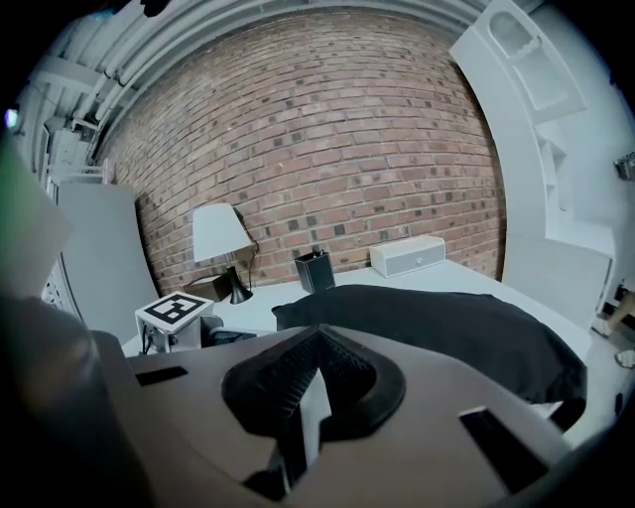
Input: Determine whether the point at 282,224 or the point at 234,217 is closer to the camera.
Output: the point at 234,217
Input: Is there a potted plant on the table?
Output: No, there isn't.
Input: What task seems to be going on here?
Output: It isn't clear, but the gripper is in front of a white table with a black cloth-like item on it, perhaps to handle it.
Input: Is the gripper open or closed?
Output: The gripper looks closed, with its black fingertips together.
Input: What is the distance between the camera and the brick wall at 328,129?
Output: Somewhere near 50.9 centimeters.
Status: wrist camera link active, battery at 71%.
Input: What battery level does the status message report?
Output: The status message reports a battery level of 71%.
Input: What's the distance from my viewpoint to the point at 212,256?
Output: It's about 40.9 centimeters away.
